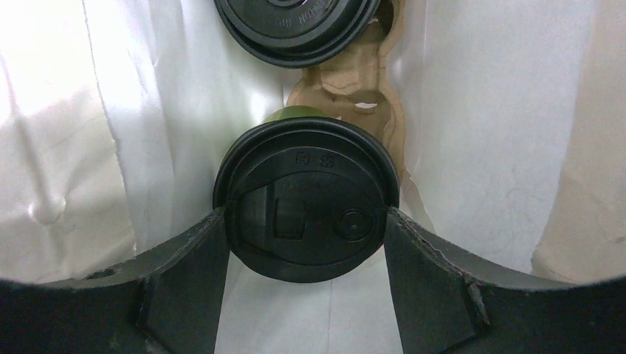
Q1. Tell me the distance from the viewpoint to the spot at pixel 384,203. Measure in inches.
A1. Somewhere near 5.7 in.

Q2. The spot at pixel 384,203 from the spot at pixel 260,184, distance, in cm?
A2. Around 5.7 cm, point to point.

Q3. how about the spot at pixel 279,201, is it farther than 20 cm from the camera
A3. No

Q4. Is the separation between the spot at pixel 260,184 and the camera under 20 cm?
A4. Yes

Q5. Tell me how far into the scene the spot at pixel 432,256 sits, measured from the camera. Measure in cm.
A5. Around 8.8 cm.

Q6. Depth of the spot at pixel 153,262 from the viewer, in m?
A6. Approximately 0.083 m.

